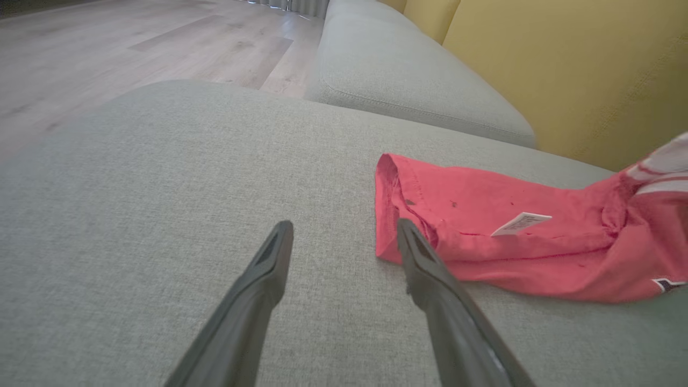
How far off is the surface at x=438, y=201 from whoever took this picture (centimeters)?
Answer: 20.8 cm
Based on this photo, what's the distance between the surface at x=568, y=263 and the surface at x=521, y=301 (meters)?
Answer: 0.060 m
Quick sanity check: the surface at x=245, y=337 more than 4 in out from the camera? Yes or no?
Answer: no
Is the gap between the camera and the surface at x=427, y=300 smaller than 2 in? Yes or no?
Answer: no
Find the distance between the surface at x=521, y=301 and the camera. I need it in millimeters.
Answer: 179 mm
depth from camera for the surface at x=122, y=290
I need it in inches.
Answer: 5.4 in
